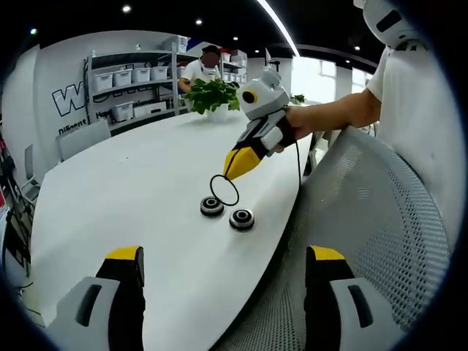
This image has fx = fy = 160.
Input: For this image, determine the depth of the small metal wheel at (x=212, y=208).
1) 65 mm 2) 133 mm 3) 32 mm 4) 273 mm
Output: 4)
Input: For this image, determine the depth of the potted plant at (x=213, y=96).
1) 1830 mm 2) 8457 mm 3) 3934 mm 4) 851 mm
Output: 4)
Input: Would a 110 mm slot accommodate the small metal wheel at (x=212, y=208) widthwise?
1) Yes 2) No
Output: 1)
